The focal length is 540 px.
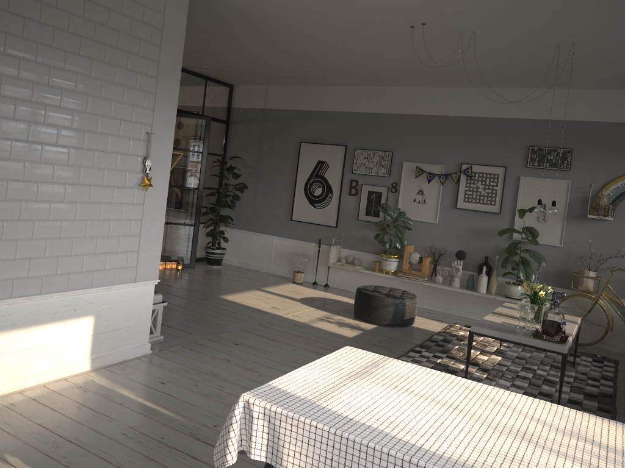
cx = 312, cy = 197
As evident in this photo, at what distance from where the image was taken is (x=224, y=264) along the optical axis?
896 cm

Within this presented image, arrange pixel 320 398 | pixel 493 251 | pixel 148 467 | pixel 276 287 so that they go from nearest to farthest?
1. pixel 320 398
2. pixel 148 467
3. pixel 493 251
4. pixel 276 287

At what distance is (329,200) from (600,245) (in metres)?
3.64

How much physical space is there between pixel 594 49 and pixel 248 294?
470 centimetres

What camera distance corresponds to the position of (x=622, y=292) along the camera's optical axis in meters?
6.18

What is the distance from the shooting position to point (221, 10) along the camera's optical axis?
4.99 meters

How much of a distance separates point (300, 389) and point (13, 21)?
267 cm

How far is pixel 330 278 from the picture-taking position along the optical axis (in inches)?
318

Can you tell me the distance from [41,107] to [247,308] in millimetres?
3496

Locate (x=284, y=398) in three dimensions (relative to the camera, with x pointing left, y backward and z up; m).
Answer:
(0.09, -1.80, -0.67)

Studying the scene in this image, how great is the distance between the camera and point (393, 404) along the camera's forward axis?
1.86m

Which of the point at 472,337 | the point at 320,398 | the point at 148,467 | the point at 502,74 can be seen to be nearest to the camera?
the point at 320,398

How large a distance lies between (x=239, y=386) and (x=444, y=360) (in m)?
2.08

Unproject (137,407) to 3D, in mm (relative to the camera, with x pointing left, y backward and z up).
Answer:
(1087, -3344, -1304)

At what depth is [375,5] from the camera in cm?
438

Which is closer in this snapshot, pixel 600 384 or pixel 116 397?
pixel 116 397

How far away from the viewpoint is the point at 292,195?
848 cm

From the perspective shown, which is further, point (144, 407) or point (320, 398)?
point (144, 407)

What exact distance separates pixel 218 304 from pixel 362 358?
411 cm

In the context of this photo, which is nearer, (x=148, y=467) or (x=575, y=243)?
(x=148, y=467)

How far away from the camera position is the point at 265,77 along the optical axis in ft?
26.6

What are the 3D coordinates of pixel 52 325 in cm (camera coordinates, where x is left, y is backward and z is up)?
(172, -357, -85)

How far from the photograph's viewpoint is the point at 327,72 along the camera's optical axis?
23.6 feet
